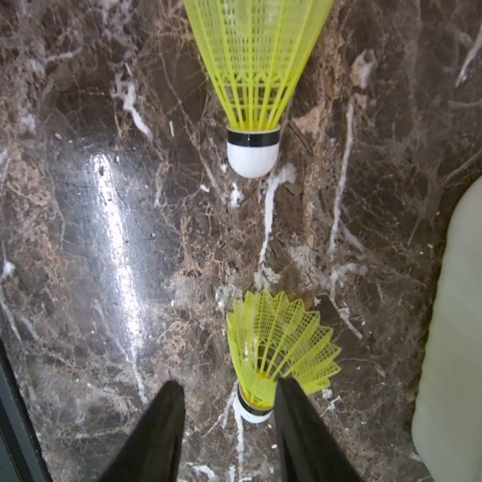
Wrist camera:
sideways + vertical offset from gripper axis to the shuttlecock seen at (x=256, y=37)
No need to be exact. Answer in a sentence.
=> To center the shuttlecock seen at (x=256, y=37) on the tool axis, the gripper moves 1 cm to the right and 11 cm up.
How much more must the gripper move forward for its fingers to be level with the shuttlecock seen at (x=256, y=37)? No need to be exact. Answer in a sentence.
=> Along where the gripper points, the separation between its tips and the shuttlecock seen at (x=256, y=37) is 5 cm.
